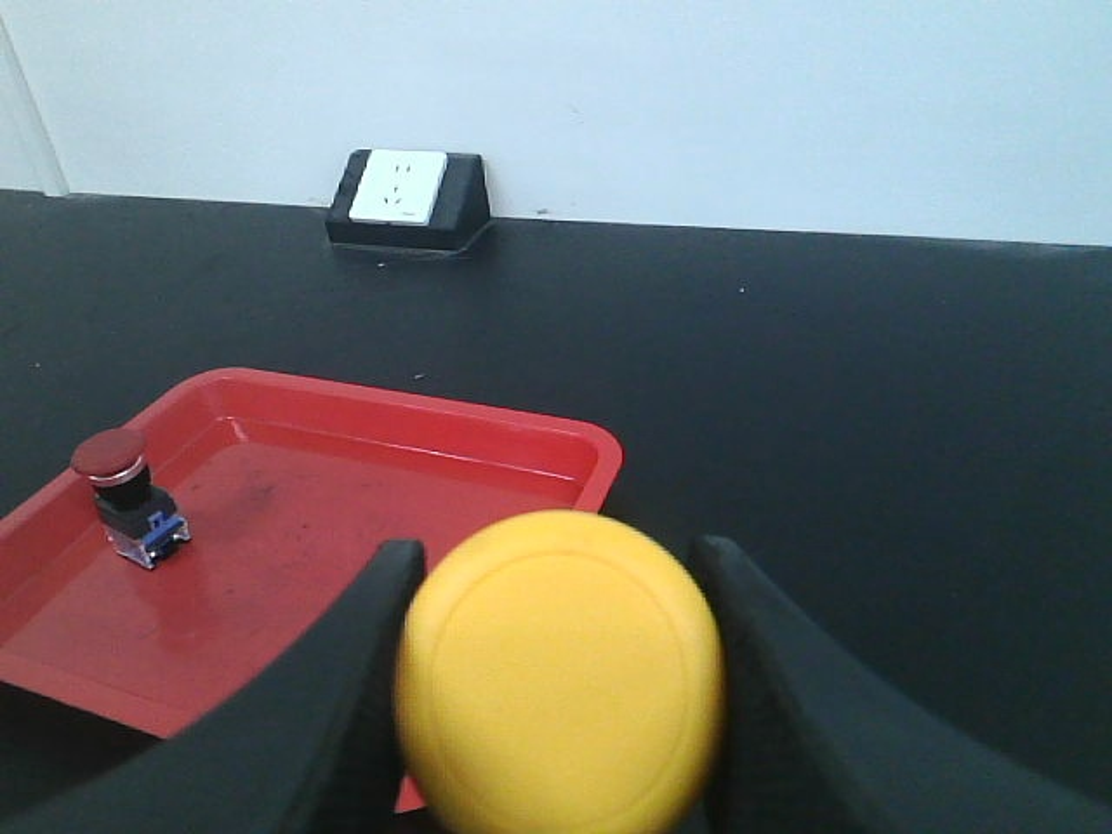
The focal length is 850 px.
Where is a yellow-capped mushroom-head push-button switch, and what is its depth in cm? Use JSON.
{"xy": [562, 678], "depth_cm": 8.5}
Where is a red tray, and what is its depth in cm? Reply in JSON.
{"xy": [291, 473], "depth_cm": 56.8}
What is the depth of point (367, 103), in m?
0.892
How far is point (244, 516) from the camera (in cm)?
53.4
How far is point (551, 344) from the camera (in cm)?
68.7
